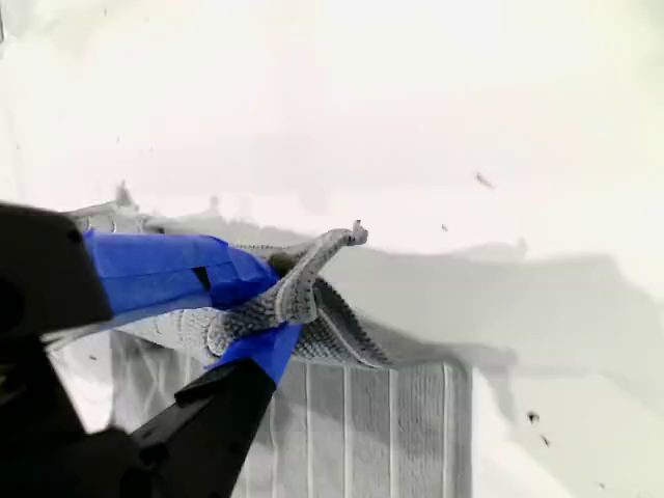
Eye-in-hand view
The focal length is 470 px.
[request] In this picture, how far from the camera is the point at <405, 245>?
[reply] 16.1 cm
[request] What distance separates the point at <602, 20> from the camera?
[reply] 12.5 cm
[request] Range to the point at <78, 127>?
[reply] 25.4 cm
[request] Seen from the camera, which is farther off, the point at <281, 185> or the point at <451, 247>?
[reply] The point at <281, 185>
